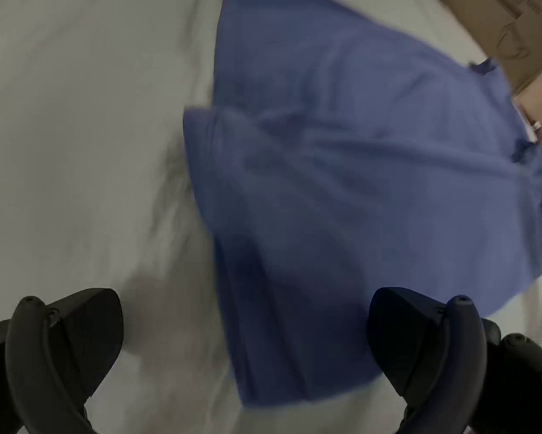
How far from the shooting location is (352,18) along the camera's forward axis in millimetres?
210

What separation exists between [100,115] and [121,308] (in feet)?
0.341

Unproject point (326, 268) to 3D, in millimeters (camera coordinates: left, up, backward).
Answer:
(-27, -25, -116)

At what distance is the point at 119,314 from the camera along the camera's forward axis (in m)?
0.082

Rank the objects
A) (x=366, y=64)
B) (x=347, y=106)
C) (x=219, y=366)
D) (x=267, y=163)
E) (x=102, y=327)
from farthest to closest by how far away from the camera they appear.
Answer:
(x=366, y=64), (x=347, y=106), (x=267, y=163), (x=219, y=366), (x=102, y=327)

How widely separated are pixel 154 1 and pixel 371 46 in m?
0.219

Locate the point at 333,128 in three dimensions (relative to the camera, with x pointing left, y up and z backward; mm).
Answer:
(-39, 53, -140)

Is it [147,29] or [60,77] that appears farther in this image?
[147,29]

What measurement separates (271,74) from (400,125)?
0.340 ft

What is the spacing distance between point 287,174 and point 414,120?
130 mm

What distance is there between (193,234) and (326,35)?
20.8cm

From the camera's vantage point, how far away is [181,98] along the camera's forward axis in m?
0.123

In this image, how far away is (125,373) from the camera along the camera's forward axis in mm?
82

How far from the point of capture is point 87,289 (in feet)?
0.235

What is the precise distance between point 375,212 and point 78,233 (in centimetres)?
15.4

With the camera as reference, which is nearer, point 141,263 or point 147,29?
point 141,263

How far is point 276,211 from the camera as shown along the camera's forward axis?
11.7 centimetres

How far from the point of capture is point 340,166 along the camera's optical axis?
5.30 inches

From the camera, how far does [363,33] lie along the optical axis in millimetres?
203

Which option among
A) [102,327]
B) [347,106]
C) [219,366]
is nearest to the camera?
[102,327]

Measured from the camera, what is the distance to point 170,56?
129mm

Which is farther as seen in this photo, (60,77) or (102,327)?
(60,77)

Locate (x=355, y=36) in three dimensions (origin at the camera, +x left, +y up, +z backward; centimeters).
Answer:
(-9.2, 17.8, -19.5)
